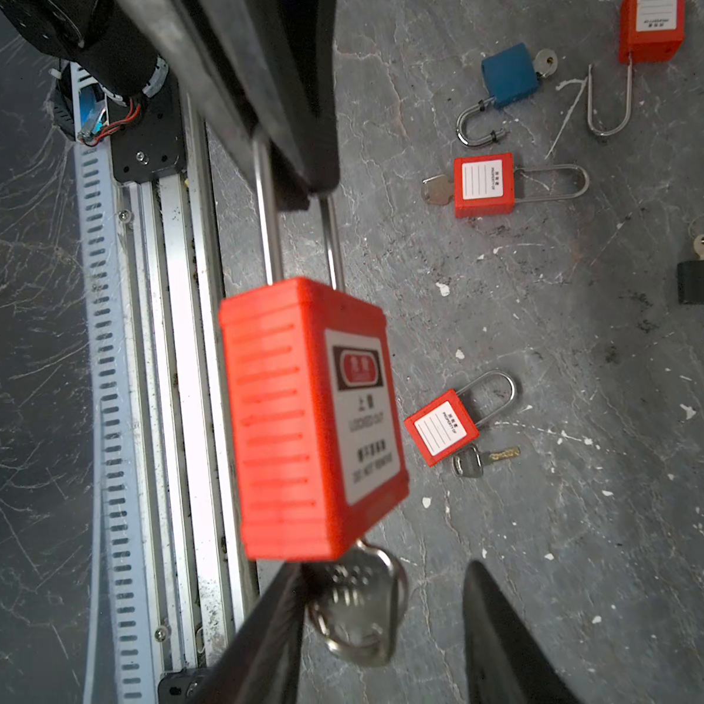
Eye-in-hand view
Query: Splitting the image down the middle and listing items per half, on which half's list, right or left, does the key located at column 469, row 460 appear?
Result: Right.
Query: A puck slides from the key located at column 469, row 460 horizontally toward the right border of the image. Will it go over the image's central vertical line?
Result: No.
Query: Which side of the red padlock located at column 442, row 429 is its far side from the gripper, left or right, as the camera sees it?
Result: Right.
